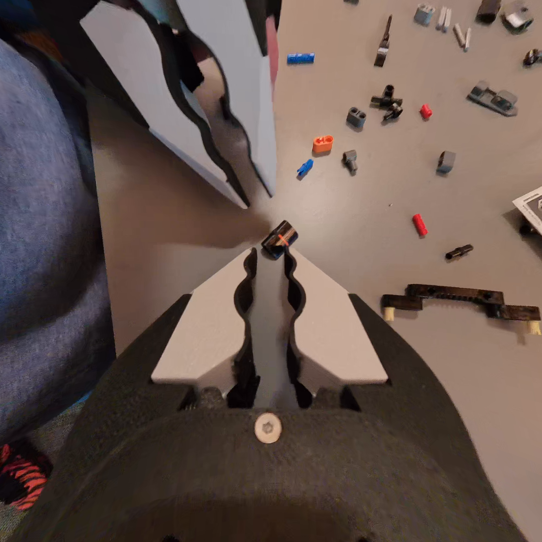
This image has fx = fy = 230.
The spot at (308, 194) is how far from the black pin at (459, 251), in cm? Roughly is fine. About 11 centimeters apart.
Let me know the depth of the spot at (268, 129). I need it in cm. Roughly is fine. Maybe 12 centimeters.
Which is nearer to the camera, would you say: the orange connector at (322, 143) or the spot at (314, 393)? The spot at (314, 393) is in front.
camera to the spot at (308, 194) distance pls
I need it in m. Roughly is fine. 0.17 meters or so.
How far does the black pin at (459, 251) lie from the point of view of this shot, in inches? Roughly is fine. Approximately 6 inches.
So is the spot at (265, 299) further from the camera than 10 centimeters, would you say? Yes
